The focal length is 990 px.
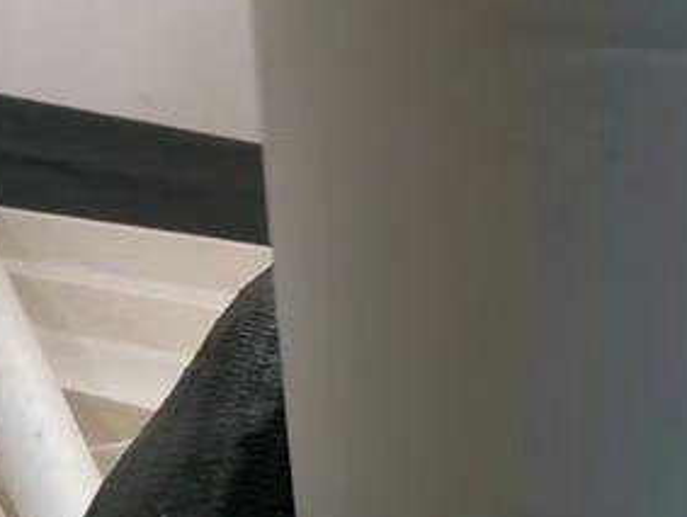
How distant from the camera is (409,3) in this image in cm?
5.0

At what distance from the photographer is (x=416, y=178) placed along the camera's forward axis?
0.179 feet

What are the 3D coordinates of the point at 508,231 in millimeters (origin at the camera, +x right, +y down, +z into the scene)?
(9, -1, 53)

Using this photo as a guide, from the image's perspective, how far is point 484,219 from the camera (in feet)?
0.175

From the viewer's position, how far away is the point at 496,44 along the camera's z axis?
0.161ft

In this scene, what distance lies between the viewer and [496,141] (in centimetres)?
5.1

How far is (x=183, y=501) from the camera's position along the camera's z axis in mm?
64

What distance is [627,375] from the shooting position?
55 mm

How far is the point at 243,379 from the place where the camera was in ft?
0.241

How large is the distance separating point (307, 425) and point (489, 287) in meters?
0.014

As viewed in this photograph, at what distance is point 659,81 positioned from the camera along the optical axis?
0.157ft

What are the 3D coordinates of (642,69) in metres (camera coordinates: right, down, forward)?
(0.015, -0.009, 0.048)

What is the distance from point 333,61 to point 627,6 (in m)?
0.017

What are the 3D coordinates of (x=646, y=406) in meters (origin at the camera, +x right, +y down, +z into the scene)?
(0.017, 0.008, 0.056)
